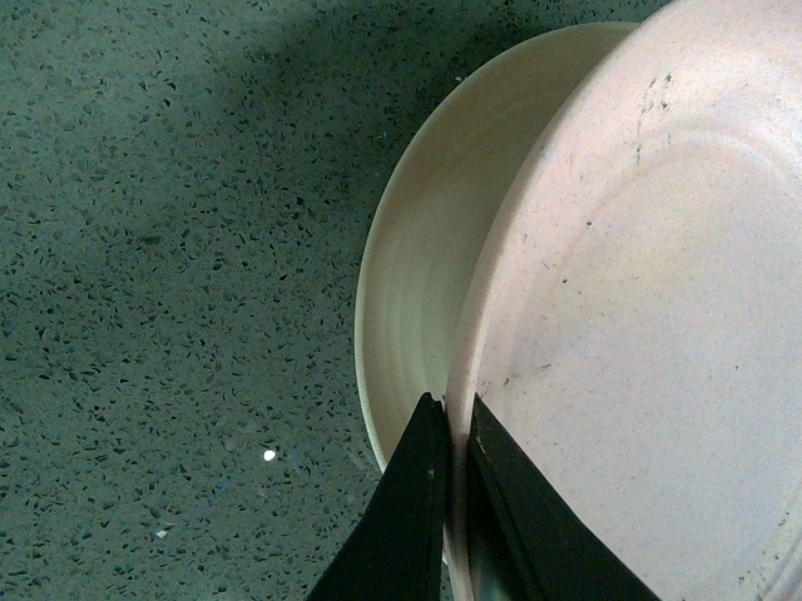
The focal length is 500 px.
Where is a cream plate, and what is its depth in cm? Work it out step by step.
Location: (421, 274)
Opposite edges: (360, 397), (548, 33)
Apparent size = sqrt((548 - 360)^2 + (397 - 33)^2) = 410 px
Physical size: about 13.4 cm
Distance from the camera = focal length * physical size / apparent size = 500 * 13.4 / 410 = 16.3 cm
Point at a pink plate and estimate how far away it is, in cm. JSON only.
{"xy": [639, 313], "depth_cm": 13.5}
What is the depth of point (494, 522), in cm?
6.9
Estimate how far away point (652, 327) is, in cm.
13.7
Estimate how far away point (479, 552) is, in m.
0.08
